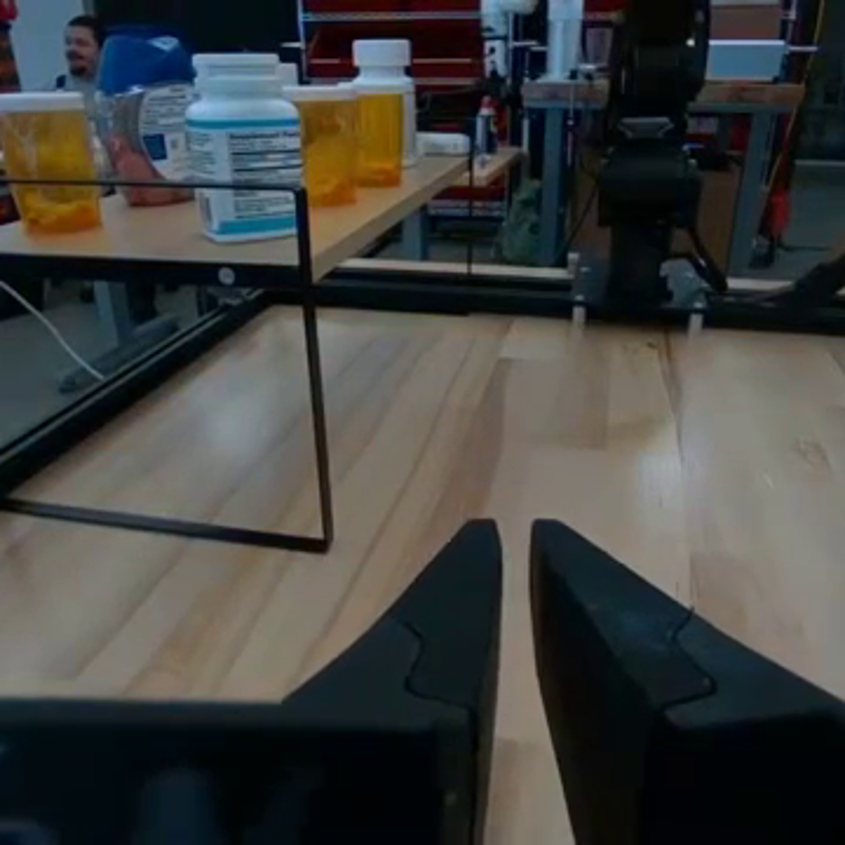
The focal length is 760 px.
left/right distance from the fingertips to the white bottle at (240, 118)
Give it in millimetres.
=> left: 109 millimetres
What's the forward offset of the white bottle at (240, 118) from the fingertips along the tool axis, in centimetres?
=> about 27.5 centimetres
